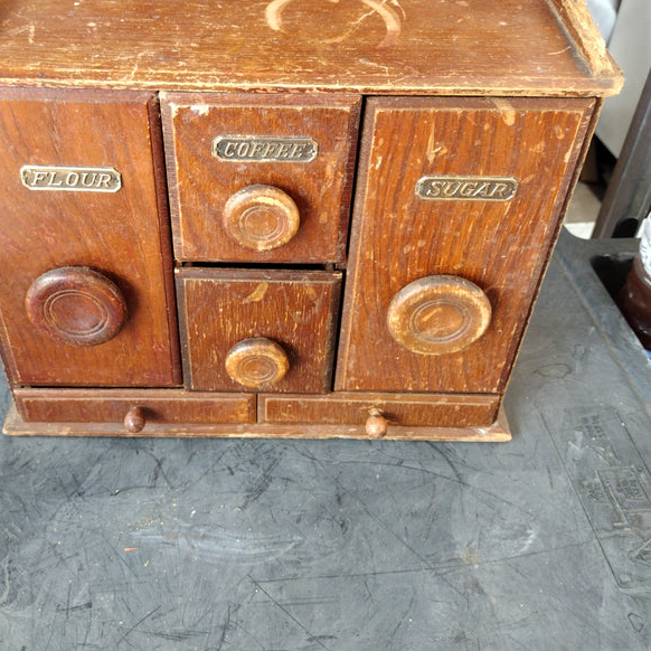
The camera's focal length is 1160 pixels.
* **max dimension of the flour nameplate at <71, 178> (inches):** 2.1
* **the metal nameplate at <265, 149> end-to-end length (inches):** 2.1
